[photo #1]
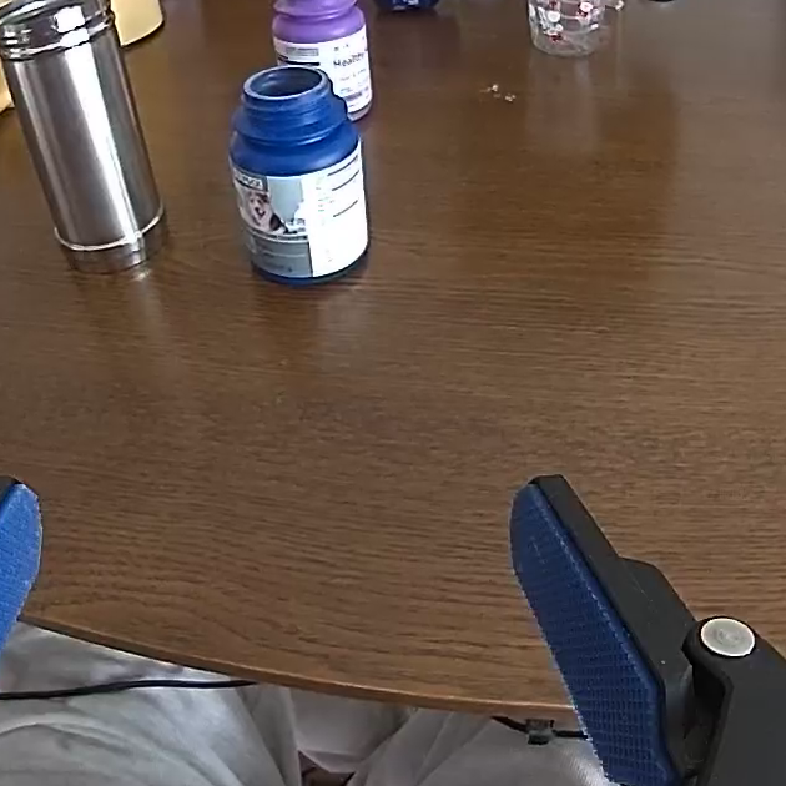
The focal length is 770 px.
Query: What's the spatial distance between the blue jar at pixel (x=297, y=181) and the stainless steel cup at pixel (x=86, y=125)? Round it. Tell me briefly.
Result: About 11 centimeters, straight-line.
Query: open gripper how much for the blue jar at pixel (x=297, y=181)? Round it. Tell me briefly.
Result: 6 centimeters, roughly.
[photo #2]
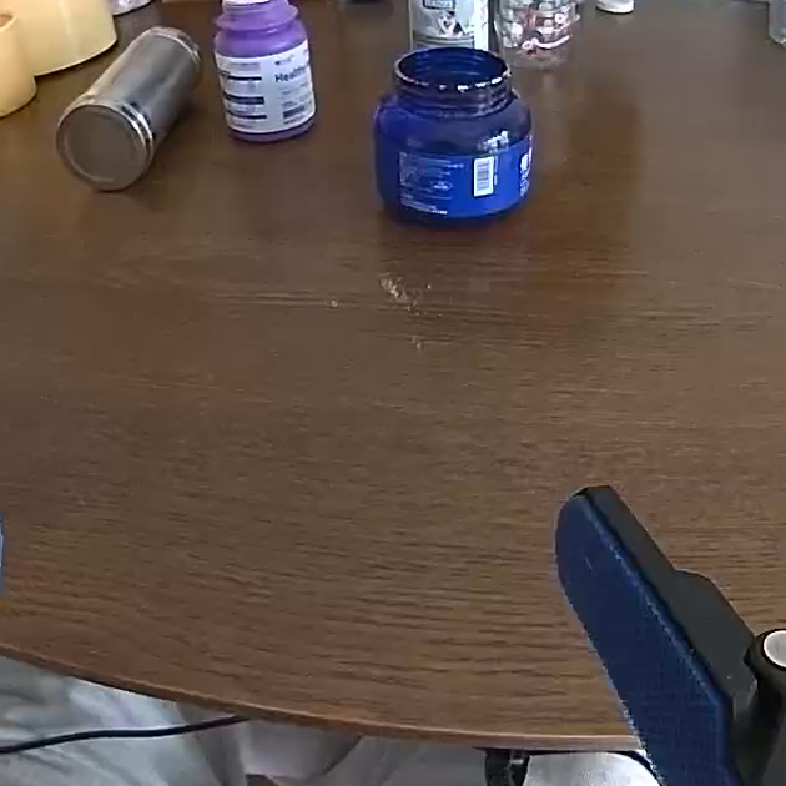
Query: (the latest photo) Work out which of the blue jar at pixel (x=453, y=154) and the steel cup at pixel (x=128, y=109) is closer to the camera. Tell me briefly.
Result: The blue jar is nearer the lens.
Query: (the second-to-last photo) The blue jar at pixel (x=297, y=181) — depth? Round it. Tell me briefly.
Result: Estimated at 34 centimeters.
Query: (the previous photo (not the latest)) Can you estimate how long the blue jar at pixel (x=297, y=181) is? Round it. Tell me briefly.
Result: close to 11 centimeters
